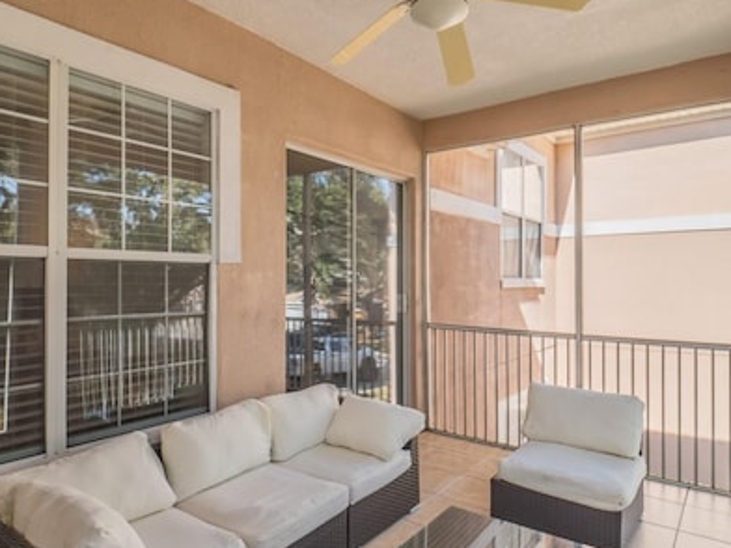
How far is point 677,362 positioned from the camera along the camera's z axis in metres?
4.11

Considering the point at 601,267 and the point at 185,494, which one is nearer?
the point at 185,494

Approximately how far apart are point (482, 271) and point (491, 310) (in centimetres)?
41

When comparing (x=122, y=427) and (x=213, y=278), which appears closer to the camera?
(x=122, y=427)

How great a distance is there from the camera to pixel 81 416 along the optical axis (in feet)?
7.96

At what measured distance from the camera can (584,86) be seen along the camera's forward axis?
424cm

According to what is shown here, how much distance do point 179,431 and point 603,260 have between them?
3.66 meters

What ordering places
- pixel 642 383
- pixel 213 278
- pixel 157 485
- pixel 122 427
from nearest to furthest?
pixel 157 485 < pixel 122 427 < pixel 213 278 < pixel 642 383

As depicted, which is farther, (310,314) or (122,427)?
(310,314)

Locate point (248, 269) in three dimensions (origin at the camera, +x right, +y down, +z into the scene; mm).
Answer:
(-770, -27, 3286)

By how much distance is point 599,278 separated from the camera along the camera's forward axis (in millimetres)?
4454

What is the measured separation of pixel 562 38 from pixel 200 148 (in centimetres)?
241

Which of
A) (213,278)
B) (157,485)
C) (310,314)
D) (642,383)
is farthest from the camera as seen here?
(642,383)

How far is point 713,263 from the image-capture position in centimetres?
419

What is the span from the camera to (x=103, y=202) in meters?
2.53

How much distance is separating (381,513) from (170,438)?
49.3 inches

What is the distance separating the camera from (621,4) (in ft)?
9.92

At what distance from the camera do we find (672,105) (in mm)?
3912

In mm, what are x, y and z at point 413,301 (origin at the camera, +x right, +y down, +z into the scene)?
(441, 269, 4999)

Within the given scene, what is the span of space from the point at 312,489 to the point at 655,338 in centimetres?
322

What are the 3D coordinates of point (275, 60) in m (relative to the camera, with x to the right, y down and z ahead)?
(-0.62, -1.44, 3.46)

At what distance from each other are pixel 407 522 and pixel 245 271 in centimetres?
183

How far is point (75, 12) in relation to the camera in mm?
2376
